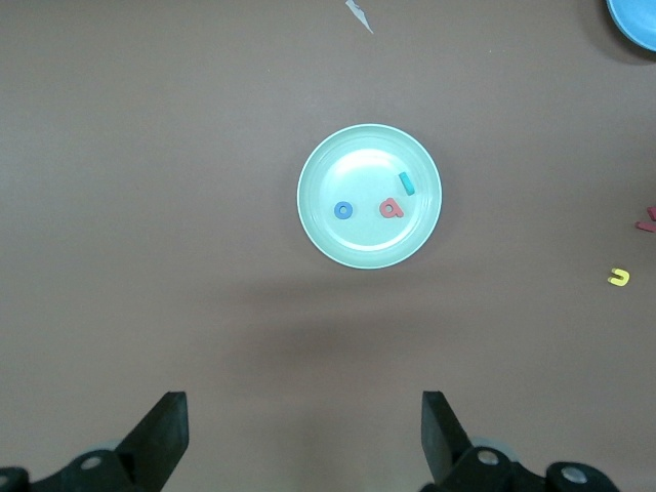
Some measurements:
1. The round pale mint-green plate near 367,164 is how far from the camera?
Roughly 554mm
2. gripper has to go left to reach the round pale mint-green plate near 367,164? Answer yes or no.
No
3. wrist cam says up or down from the gripper's centerline for the round pale mint-green plate near 367,164?
Up
